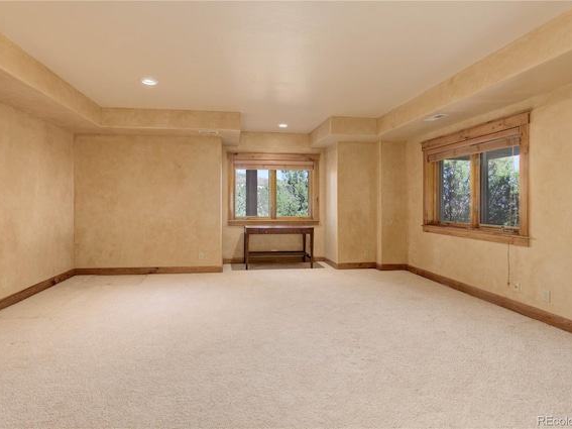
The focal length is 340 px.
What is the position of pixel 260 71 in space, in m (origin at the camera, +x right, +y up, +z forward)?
(-0.27, 1.50, 3.52)

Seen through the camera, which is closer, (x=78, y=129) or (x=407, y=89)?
(x=407, y=89)

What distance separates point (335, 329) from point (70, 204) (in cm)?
449

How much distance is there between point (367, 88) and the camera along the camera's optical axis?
4.06m

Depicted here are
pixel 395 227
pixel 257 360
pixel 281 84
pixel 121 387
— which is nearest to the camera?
pixel 121 387

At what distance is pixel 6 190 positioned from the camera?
11.9 feet

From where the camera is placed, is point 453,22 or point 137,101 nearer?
point 453,22

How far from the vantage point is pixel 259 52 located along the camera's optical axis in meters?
3.09

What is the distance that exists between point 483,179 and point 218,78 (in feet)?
11.6

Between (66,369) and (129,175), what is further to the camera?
(129,175)

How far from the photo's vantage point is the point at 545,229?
11.0 feet

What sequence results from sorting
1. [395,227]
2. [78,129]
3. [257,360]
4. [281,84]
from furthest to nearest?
[395,227] > [78,129] > [281,84] > [257,360]

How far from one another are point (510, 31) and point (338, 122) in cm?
277

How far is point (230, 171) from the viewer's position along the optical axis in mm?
6648

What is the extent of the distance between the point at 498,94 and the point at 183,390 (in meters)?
3.76

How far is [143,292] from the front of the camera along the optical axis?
14.2 ft

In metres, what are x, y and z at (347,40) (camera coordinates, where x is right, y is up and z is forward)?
(0.52, 1.47, 2.86)

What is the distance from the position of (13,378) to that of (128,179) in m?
3.75

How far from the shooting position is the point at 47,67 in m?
3.36

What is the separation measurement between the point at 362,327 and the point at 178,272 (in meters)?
3.49

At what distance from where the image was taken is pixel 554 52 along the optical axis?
8.32 ft

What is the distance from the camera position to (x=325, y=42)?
9.52 ft

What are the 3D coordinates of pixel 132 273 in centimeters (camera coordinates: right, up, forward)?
(-250, -95, 542)
